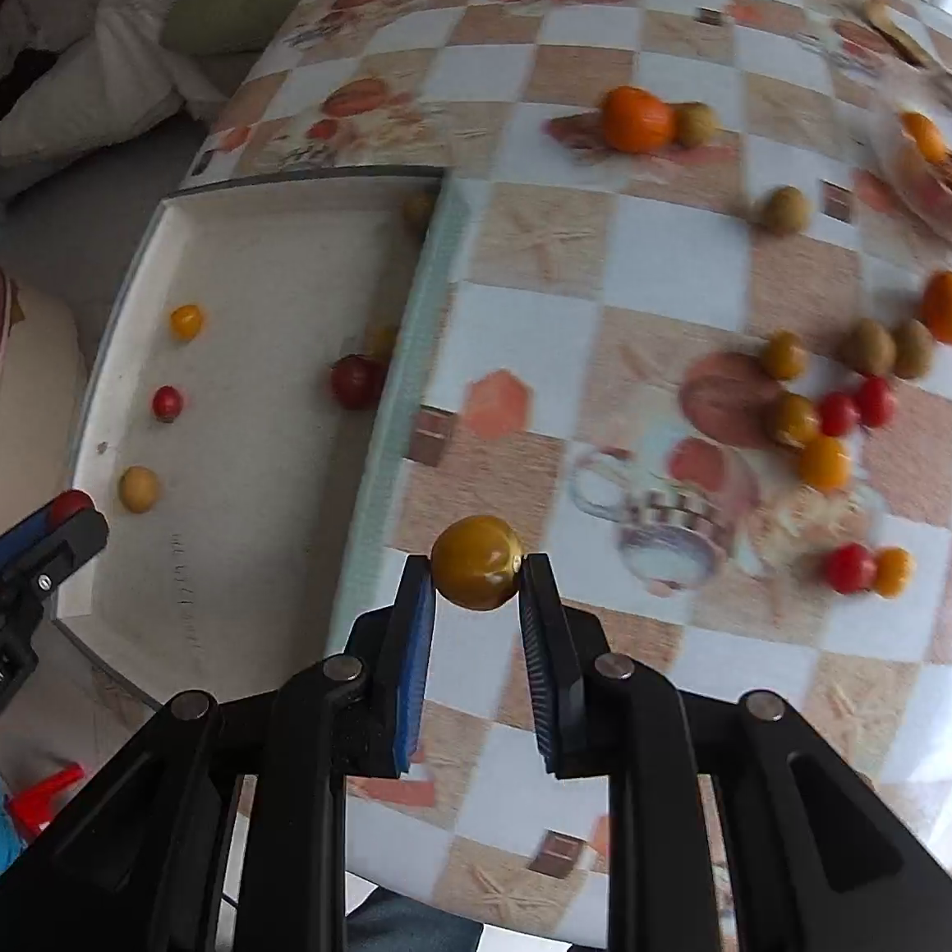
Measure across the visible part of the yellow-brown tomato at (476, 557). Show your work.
True size ≈ 2.3 cm
Endpoints: (465, 609), (486, 514)
Size in the image = sqrt((486 - 465)^2 + (609 - 514)^2) = 97 px
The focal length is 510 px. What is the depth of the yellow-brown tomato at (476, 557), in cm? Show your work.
Distance from the camera = focal length * true size / size in the image = 510 * 2.3 / 97 = 12.1 cm
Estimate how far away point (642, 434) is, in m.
0.201
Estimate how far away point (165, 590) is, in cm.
23.8
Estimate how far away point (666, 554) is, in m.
0.190
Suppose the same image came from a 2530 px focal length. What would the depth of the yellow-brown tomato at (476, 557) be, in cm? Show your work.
Distance from the camera = focal length * true size / size in the image = 2530 * 2.3 / 97 = 60.0 cm
